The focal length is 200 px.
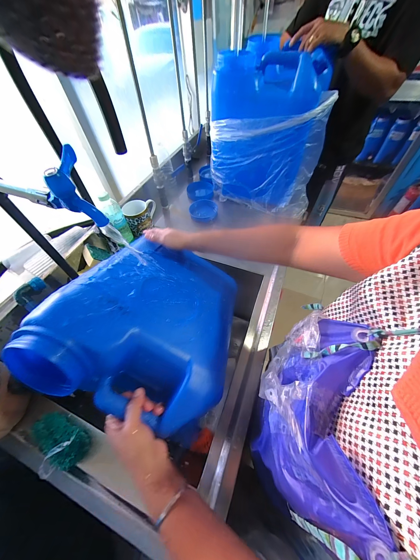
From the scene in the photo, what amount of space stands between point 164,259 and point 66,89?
0.549 meters

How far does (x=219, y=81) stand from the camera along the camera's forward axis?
0.583 metres

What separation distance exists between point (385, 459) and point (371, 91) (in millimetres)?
1078

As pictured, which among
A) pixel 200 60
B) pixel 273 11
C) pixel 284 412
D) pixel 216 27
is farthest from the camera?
pixel 273 11

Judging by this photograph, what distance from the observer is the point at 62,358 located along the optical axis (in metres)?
0.270

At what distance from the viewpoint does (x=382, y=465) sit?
5.85 inches

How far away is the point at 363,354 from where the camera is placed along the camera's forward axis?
20.3 cm

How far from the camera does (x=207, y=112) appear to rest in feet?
3.134

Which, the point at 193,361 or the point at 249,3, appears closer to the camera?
the point at 193,361

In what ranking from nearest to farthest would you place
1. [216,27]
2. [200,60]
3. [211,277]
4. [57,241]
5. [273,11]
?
1. [211,277]
2. [57,241]
3. [200,60]
4. [216,27]
5. [273,11]

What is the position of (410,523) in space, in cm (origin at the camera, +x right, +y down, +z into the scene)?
(12.6, 15.2, 12.6)

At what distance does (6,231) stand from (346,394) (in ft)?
2.391

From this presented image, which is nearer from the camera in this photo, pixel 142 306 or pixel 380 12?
pixel 142 306

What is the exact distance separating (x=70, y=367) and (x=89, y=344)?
36mm

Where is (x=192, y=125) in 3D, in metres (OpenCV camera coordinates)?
(-0.095, -0.858, 1.119)

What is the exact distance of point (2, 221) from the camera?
474mm

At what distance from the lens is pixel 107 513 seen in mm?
353

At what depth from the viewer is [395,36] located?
0.678 metres

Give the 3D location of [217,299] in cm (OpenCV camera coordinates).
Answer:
(1.8, 4.6, 48.1)

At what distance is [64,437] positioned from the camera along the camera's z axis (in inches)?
15.51

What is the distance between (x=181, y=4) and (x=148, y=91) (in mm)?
364

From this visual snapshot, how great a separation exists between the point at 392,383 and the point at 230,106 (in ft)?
2.588

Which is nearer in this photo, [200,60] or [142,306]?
[142,306]
